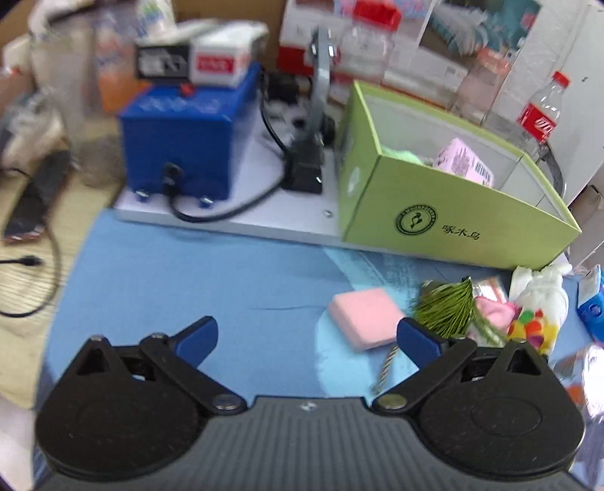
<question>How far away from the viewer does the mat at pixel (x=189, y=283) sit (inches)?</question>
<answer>7.9</answer>
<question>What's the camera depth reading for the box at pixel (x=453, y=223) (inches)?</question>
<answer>8.5</answer>
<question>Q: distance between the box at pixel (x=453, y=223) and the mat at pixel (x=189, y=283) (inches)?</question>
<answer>8.6</answer>
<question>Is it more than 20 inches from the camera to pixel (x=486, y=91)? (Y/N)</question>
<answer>N</answer>
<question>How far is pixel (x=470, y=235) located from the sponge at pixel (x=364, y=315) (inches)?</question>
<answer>5.0</answer>
